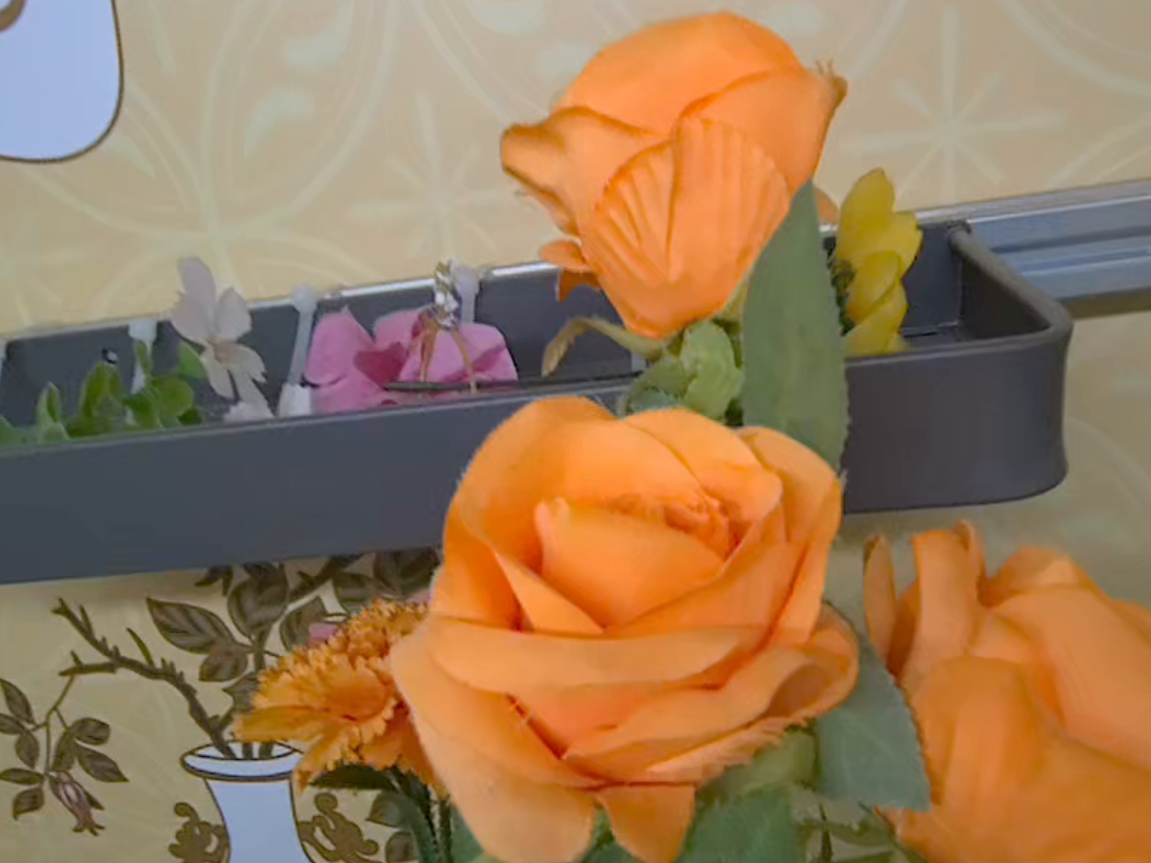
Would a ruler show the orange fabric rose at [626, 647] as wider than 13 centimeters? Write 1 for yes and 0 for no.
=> 0
